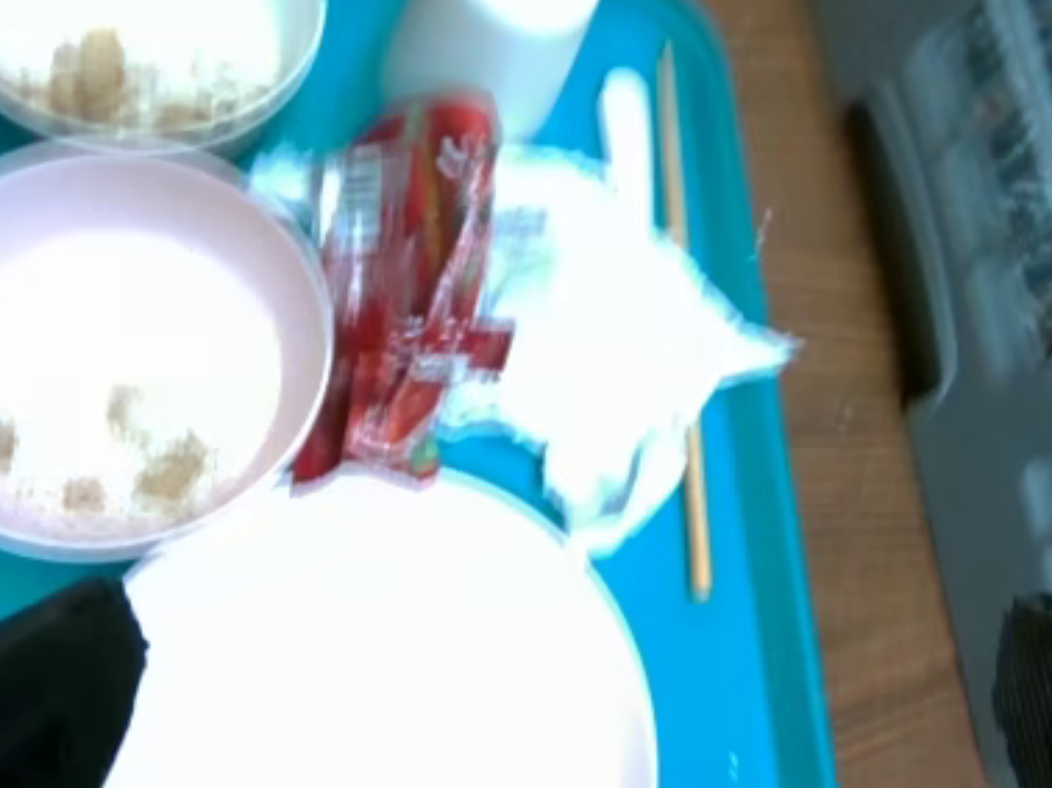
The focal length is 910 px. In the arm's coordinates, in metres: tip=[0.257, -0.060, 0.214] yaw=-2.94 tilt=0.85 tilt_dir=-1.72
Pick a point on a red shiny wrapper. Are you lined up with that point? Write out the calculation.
Red shiny wrapper: at (404, 232)
Spot straight below the gripper: (312, 615)
Gap right in the picture ≈ 0.016 m
Gap up in the picture ≈ 0.125 m
Picture right, in the arm's axes = (cos(yaw), sin(yaw)) = (cos(-2.94), sin(-2.94)) = (-0.980, -0.200)
Picture up, in the arm's axes = (-sin(yaw), cos(yaw)) = (0.200, -0.980)
Move = gap right * picture right + gap up * picture up = 0.016 * (-0.980, -0.200) + 0.125 * (0.200, -0.980) = (0.009, -0.126) m
Goal = tip + move = (0.257, -0.060) + (0.009, -0.126) = (0.266, -0.186) m
Distance to move = sqrt(0.009^2 + (-0.126)^2) = 0.126 m
Lined up (within 0.02 m)? 0.126 >= 0.02, so no
